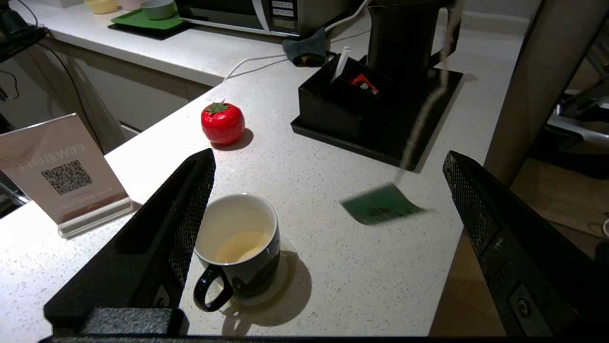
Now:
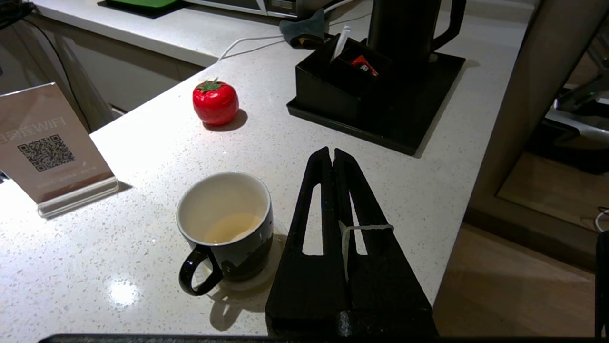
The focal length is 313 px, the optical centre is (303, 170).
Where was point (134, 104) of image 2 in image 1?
[144, 123]
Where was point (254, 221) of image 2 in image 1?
[262, 239]
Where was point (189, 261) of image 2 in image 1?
[202, 279]
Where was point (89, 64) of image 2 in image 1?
[100, 84]
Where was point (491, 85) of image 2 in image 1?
[488, 99]
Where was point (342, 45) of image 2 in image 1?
[343, 66]
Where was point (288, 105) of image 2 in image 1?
[292, 123]
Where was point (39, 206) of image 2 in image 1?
[59, 226]
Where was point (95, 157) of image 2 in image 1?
[110, 179]
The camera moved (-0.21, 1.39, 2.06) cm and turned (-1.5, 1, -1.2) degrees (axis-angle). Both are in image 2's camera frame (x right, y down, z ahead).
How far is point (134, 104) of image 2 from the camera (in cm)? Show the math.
In image 1: (144, 123)
Lens distortion: small
Corrected for the turn = (144, 123) rotated by (1.5, -1, 1.2) degrees = (137, 111)
Shift in y = 111 - 104 = 7 px, too small to triangulate
Depth by eye ≈ 116.5 cm
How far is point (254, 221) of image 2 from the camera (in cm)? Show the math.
In image 1: (262, 239)
Lens distortion: small
Corrected for the turn = (262, 239) rotated by (1.5, -1, 1.2) degrees = (255, 230)
Shift in y = 230 - 221 = 9 px, too small to triangulate
Depth by eye ≈ 34.6 cm
